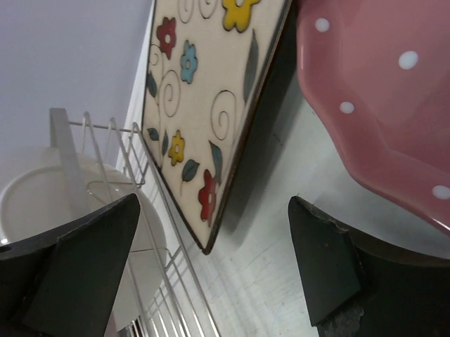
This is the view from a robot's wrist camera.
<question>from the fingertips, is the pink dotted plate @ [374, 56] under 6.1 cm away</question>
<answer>no</answer>
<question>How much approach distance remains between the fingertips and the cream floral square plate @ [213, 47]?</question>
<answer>about 11.9 cm</answer>
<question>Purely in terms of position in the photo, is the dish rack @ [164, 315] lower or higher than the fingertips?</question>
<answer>lower</answer>
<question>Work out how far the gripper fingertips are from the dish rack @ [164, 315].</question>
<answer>about 31.1 cm</answer>
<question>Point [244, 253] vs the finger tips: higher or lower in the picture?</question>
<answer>lower</answer>
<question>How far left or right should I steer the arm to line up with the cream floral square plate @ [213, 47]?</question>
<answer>0.3 cm left</answer>
